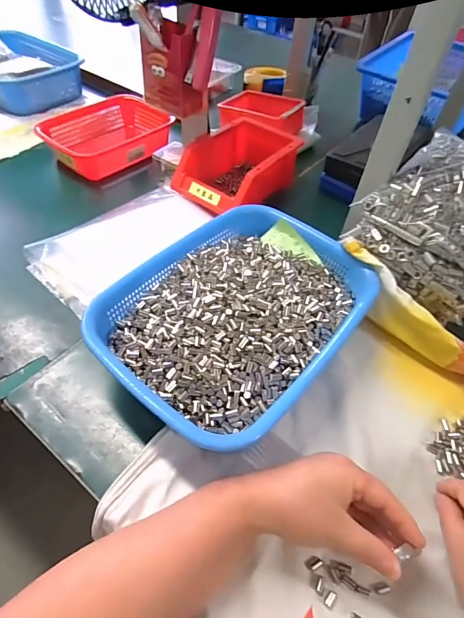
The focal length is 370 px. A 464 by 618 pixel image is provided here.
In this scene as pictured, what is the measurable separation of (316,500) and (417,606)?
12.0 cm

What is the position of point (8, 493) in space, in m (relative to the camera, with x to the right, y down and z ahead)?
(-0.645, 0.534, 1.068)

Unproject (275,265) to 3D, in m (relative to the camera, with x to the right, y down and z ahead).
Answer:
(0.051, -0.052, 0.435)

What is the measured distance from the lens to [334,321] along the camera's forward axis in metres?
0.39

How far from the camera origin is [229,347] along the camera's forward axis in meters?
0.35

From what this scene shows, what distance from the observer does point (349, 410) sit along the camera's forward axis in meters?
0.38

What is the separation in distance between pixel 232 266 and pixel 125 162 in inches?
13.42

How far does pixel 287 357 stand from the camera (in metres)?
0.36

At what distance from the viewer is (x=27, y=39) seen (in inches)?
34.04

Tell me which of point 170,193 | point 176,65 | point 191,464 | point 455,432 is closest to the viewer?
point 191,464

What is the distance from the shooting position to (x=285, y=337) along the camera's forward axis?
14.37 inches

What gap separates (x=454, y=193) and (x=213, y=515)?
407mm

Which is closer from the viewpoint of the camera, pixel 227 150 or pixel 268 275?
pixel 268 275

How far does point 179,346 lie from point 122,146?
1.397 ft

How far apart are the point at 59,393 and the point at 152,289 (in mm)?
140

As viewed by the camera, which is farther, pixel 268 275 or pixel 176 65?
pixel 176 65

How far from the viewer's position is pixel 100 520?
1.020 feet

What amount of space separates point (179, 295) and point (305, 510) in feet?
0.75

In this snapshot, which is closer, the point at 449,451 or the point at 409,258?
the point at 449,451

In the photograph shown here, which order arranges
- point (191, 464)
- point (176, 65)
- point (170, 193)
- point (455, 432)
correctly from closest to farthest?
1. point (191, 464)
2. point (455, 432)
3. point (176, 65)
4. point (170, 193)

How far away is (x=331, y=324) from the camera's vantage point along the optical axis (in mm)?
388

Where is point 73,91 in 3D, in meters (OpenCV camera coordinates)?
(-0.333, -0.458, 0.777)

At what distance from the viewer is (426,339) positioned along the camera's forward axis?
397mm
